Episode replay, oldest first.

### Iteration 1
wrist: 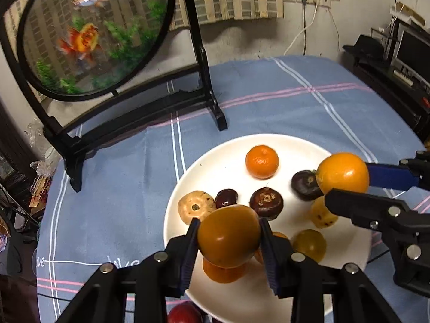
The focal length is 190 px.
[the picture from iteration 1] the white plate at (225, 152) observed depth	0.264 m

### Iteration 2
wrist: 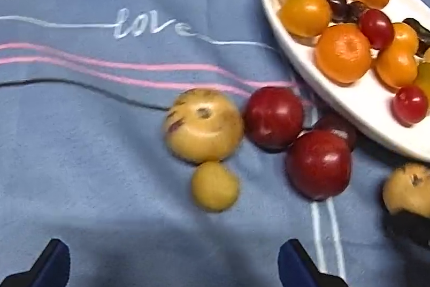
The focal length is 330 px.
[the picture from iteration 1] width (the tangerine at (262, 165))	0.045 m
